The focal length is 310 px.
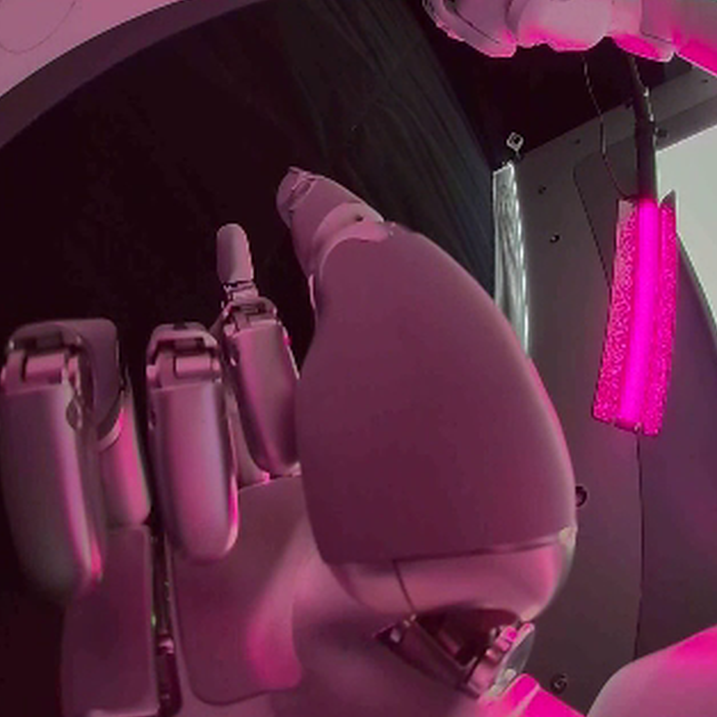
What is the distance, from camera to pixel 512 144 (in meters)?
2.45

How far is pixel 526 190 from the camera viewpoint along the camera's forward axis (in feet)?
7.37

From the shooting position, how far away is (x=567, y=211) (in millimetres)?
1816

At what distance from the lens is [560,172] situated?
2.00 meters

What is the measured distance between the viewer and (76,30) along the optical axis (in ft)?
0.35

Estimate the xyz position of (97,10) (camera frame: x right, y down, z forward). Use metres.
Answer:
(-0.192, -0.201, 0.111)

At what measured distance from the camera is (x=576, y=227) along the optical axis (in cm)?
170.4

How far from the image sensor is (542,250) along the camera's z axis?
1.86 meters

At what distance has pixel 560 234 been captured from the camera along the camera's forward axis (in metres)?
1.79

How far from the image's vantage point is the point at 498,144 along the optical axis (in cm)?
251.9
